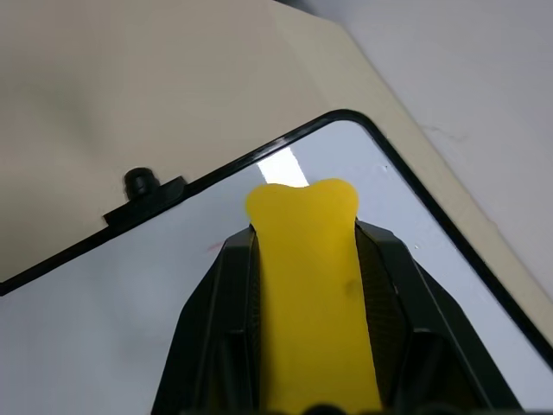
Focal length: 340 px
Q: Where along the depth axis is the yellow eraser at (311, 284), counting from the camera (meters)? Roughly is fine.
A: Estimated at 0.09 m.
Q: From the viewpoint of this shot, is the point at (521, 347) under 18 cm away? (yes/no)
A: yes
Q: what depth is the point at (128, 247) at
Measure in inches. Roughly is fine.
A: Close to 5 in.
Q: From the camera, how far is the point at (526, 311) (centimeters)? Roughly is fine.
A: It's roughly 11 cm from the lens.
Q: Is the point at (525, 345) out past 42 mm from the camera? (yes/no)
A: yes
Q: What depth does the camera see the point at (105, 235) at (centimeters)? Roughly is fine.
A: The camera is 12 cm from the point at (105, 235).
